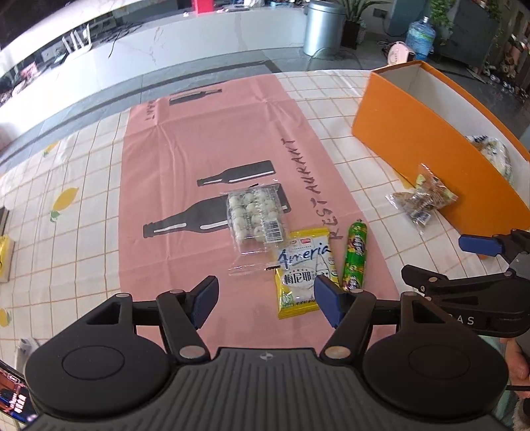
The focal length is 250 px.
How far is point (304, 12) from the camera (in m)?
1.155
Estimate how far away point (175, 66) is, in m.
1.247
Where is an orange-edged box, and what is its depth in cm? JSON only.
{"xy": [414, 117], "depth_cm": 25.0}
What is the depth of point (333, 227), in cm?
27.5
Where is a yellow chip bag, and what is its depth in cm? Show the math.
Location: (308, 258)
Opposite edges: (275, 277), (334, 267)
Size in pixels = √((334 − 275)² + (277 − 267)²) = 60 px
Real size ≈ 6.0 cm
Depth = focal length × real size ÷ size in pixels = 250 × 6.0 ÷ 60 = 25.0 cm
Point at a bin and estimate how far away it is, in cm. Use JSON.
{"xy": [326, 17], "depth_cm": 108.1}
